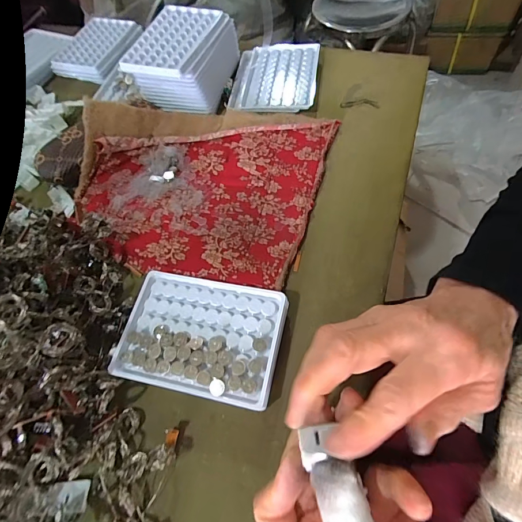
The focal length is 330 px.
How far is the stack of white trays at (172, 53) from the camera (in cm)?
42.9
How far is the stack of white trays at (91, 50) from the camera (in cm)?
52.2
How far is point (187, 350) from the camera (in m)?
0.268
